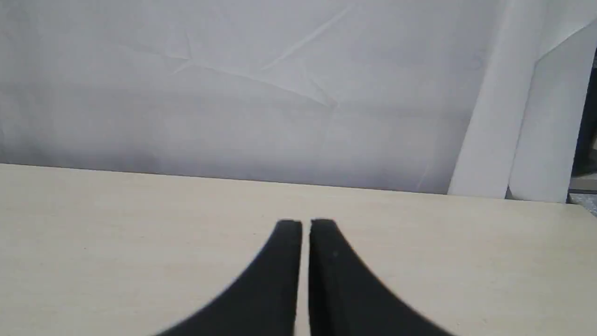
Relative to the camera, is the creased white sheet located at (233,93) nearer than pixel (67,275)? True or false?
false

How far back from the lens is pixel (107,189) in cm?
63.9 centimetres

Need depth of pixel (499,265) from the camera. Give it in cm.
53.9 centimetres

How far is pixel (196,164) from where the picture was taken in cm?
75.4 centimetres

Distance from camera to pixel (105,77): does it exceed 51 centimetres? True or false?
true

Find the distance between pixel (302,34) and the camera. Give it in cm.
66.6 centimetres

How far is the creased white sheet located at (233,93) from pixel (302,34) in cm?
15.0 centimetres

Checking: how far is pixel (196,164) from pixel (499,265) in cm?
50.5 centimetres

